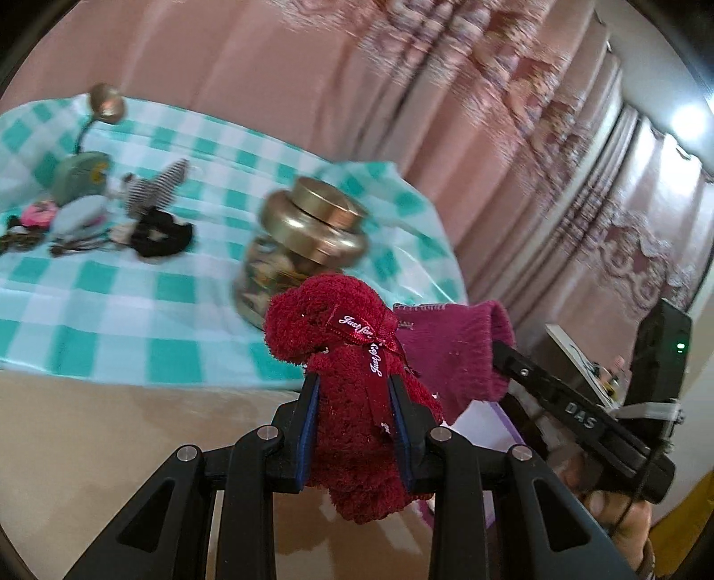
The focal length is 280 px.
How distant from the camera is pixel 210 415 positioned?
201mm

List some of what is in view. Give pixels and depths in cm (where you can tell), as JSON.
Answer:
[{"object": "gold lid", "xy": [303, 236], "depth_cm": 25.4}, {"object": "black scrunchie", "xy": [161, 232], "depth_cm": 30.6}, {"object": "dark red plush bear", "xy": [343, 338], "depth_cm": 12.9}, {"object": "small green lamp", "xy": [80, 169]}, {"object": "teal checked cloth", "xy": [133, 285], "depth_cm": 24.8}]

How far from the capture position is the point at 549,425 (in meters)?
1.446

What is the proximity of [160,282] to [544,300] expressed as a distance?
72.08 inches

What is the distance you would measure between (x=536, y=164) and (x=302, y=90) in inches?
35.26

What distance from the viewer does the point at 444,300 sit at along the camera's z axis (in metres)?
0.586

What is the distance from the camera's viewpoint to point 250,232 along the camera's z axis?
49.3 cm

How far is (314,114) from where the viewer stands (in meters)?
0.599

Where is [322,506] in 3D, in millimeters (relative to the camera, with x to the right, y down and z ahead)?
(-24, 161, 180)

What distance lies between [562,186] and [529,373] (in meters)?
1.354

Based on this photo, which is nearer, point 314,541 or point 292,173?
point 314,541

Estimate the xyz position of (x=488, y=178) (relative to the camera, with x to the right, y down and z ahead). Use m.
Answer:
(0.447, -0.422, 0.750)

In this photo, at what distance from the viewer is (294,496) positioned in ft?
0.584

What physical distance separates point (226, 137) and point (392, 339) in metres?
0.659

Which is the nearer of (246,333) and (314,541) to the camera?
(314,541)

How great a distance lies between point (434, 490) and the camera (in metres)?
0.064

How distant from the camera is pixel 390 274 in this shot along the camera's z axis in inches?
21.70
